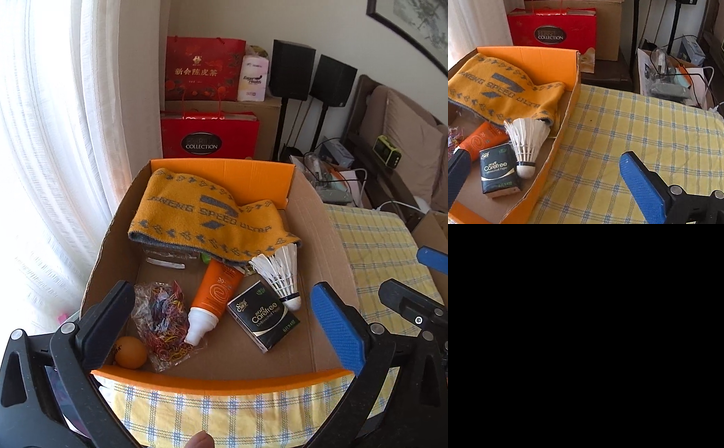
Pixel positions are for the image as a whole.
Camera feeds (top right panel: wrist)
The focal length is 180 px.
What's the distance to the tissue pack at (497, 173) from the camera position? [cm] 21.3
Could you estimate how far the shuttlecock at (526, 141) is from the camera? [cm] 23.1
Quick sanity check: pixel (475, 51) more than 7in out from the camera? Yes.
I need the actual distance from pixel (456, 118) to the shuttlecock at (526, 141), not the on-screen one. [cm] 20.4
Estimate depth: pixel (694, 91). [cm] 63.4
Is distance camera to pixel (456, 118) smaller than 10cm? No.
